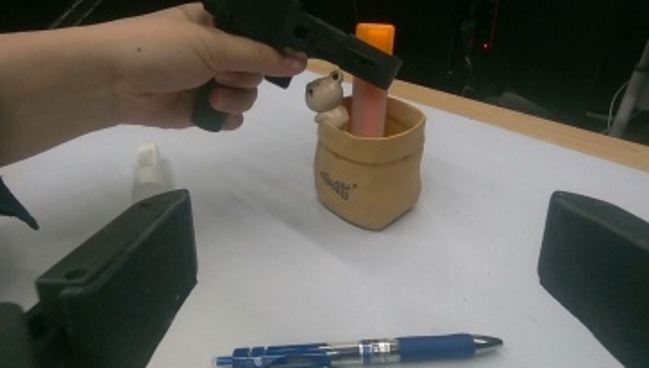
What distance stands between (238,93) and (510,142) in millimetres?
277

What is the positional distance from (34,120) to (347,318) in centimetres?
21.1

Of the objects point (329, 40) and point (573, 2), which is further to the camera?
point (573, 2)

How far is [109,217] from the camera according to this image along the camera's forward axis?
31.8 cm

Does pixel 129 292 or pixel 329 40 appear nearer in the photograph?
pixel 129 292

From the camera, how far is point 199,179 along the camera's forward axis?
0.360 meters

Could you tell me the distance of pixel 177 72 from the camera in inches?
9.02

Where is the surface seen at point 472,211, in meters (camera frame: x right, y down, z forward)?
(0.116, 0.022, 0.304)

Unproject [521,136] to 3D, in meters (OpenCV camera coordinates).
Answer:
(0.203, -0.049, 0.400)

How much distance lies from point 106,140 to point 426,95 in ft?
1.357

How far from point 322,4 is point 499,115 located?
3.456 feet

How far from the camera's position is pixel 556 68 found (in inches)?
64.71

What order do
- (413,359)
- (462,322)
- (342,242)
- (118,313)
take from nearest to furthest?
(118,313) < (413,359) < (462,322) < (342,242)

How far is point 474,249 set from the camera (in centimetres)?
26.8

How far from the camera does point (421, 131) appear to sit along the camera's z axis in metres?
0.261

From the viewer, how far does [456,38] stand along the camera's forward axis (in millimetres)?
1808

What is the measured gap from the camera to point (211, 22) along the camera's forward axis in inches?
9.56

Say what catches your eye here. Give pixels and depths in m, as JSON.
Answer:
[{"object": "tan pouch-shaped holder", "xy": [370, 183], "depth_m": 0.264}, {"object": "pen", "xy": [365, 352], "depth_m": 0.198}]
